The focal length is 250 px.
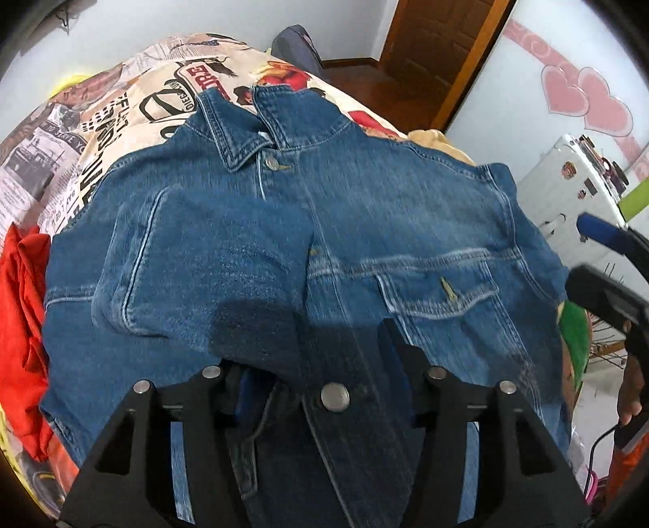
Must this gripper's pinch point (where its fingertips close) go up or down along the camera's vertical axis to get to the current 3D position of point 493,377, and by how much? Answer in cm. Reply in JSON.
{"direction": "down", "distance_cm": 4.7}

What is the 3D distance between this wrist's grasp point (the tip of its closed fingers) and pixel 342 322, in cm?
1.7

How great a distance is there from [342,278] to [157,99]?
381mm

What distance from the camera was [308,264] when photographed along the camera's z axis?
16.0 centimetres

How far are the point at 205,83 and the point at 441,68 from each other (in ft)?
5.25

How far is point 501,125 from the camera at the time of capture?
72.3 centimetres

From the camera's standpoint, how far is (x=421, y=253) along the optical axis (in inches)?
7.48

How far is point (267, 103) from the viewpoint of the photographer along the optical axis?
8.15 inches

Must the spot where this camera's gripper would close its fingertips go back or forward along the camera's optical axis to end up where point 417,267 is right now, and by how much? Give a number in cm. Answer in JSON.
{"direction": "forward", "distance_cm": 5.0}

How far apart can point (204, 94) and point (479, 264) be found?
1.018ft

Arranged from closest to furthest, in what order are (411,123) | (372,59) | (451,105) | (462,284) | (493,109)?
(462,284) → (493,109) → (451,105) → (411,123) → (372,59)

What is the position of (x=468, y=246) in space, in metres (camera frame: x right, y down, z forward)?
(0.133, -0.016, 0.207)

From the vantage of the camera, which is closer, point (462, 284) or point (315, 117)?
point (462, 284)

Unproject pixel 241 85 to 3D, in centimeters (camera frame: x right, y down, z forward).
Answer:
(-13.6, -28.7, 31.0)

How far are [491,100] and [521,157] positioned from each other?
0.27 meters

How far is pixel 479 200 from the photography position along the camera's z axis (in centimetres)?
23.8

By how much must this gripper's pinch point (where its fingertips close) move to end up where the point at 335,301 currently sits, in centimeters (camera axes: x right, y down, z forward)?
(0.6, -1.2, 2.0)

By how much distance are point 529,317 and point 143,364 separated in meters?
0.31

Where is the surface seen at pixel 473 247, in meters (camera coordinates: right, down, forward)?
(0.140, -0.015, 0.207)

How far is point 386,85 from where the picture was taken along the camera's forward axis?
1.43m

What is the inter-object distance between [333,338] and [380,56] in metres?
2.12

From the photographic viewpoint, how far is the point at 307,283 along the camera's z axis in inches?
6.10

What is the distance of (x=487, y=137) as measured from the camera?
0.82 m

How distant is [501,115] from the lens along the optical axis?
0.69 metres

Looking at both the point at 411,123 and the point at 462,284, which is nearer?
the point at 462,284

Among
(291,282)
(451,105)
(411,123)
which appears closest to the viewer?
(291,282)

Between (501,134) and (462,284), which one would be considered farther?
(501,134)
